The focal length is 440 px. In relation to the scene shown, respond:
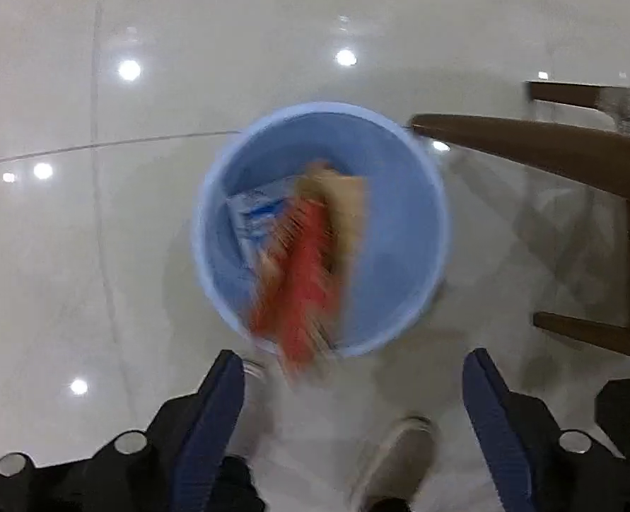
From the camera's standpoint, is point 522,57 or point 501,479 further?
point 522,57

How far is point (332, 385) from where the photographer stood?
27.77 inches

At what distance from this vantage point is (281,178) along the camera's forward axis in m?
0.57

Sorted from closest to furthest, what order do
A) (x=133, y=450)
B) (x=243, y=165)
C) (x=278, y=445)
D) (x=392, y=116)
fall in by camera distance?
(x=133, y=450), (x=243, y=165), (x=392, y=116), (x=278, y=445)

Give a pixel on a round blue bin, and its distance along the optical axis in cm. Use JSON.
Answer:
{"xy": [402, 252], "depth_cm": 48.9}

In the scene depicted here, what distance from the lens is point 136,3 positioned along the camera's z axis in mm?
544

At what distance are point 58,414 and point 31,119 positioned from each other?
49.2cm

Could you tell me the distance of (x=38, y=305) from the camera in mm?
602

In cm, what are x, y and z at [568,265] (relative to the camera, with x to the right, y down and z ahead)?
(49.2, 2.1, 75.1)

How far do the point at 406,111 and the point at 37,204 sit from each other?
0.59 meters

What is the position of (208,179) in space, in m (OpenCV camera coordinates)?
(-0.092, -0.066, 0.367)

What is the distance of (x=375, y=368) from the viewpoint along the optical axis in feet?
2.34

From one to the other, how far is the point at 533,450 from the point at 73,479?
103mm

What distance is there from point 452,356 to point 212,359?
0.41 m

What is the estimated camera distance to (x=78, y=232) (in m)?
0.59

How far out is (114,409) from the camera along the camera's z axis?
2.145 ft

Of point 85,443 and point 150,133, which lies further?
point 85,443

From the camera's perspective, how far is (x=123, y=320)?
63.0 cm
